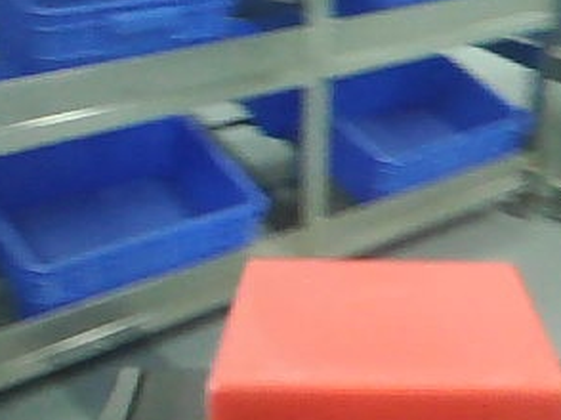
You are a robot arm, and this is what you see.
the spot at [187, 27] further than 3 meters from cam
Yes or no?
No
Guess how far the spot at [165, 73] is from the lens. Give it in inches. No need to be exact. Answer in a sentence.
Along the camera's viewing axis, the spot at [165, 73] is 55 inches out.
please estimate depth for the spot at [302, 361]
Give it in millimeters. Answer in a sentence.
Looking through the camera, the spot at [302, 361] is about 87 millimeters away.
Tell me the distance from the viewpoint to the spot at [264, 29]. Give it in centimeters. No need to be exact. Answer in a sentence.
Along the camera's viewing axis, the spot at [264, 29] is 152 centimeters out.
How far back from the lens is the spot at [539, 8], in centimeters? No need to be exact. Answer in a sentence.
From where the picture was taken, the spot at [539, 8] is about 188 centimeters away.
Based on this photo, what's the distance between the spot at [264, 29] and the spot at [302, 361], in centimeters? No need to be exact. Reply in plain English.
Straight-line distance, the spot at [264, 29] to the spot at [302, 361]: 146 centimeters.
